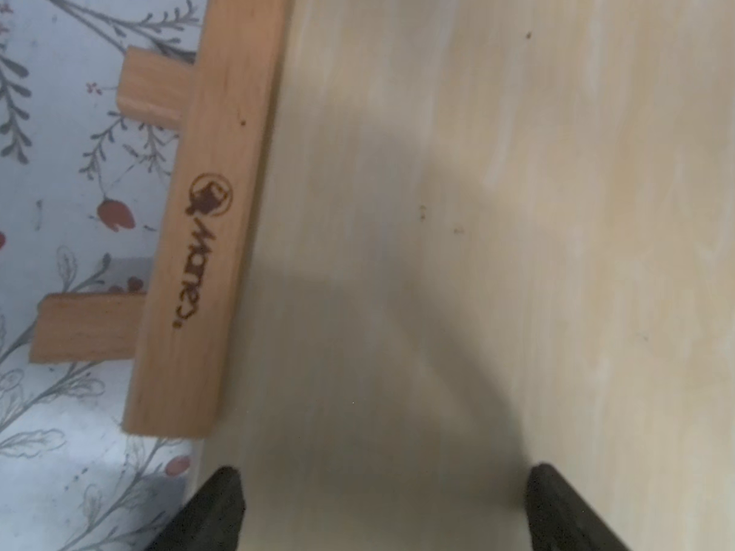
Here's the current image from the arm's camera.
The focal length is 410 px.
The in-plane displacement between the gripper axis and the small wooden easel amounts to 0.050m to the left and 0.031m up.
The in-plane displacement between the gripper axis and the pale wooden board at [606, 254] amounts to 0.059m to the right and 0.040m up.
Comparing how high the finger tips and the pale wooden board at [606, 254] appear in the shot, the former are lower.
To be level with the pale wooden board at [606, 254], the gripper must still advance 0.034m.
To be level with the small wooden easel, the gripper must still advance 0.015m.
